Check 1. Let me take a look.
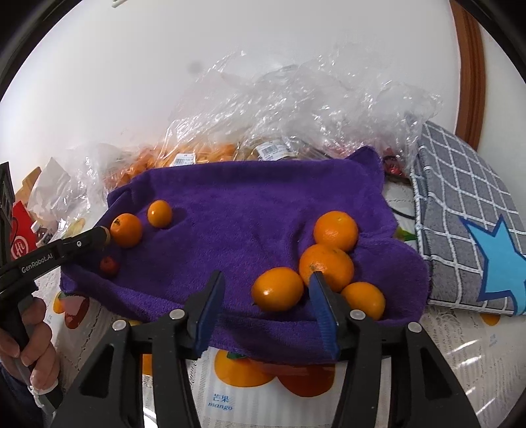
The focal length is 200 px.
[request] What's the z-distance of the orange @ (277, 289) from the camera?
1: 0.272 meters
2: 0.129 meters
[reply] 2
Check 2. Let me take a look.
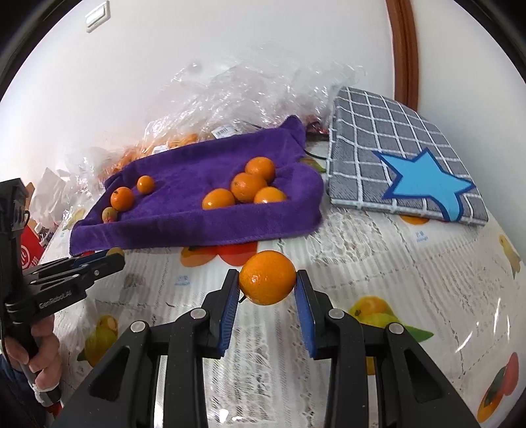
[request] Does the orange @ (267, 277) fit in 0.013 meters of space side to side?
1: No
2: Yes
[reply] 1
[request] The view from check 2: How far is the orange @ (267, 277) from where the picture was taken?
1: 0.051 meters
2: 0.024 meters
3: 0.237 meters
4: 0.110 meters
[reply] 4
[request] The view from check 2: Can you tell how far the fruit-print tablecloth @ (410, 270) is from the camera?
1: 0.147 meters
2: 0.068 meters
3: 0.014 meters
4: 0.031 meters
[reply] 1
